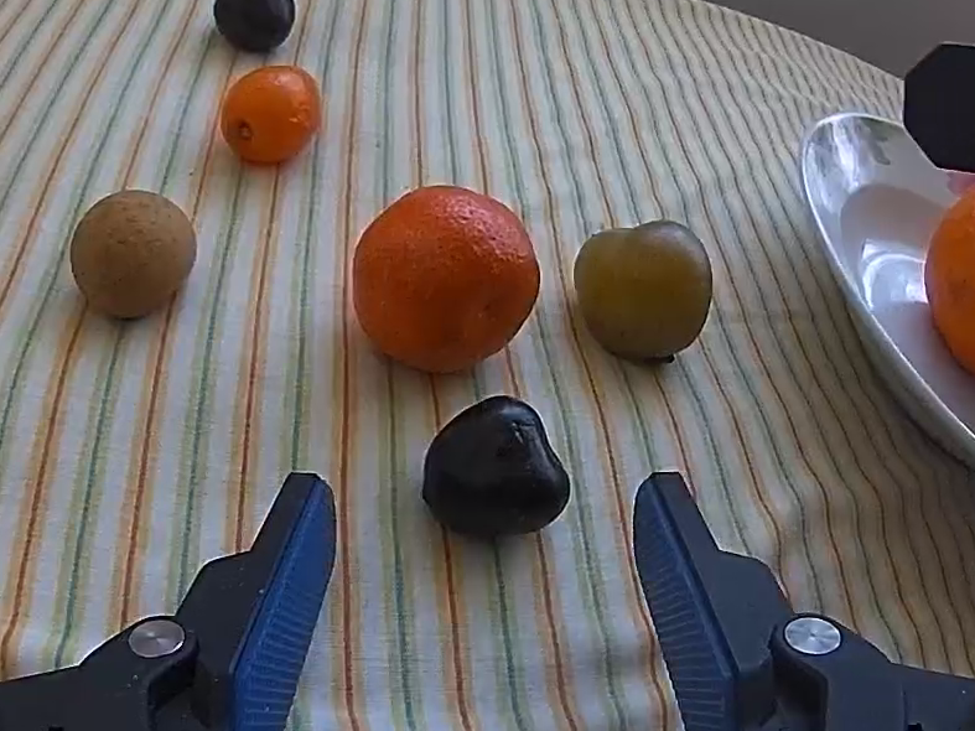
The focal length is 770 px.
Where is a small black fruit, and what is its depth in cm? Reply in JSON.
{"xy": [496, 466], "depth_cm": 12.7}
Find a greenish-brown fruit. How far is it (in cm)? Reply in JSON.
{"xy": [644, 290], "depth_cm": 16.8}
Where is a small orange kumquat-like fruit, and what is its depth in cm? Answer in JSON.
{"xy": [269, 114], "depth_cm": 17.8}
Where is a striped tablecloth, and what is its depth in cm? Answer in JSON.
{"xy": [6, 525], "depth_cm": 10.7}
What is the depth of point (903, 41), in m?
0.540
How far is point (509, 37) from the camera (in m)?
0.263
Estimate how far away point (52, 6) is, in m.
0.200
